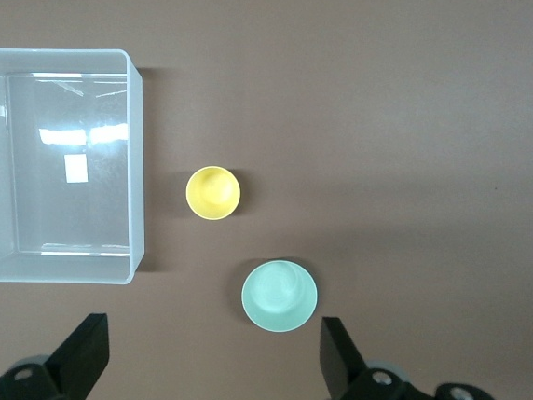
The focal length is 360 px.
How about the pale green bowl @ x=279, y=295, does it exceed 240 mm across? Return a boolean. False
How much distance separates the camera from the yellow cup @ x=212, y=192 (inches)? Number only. 23.4
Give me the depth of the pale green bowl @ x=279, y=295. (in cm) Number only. 61.8
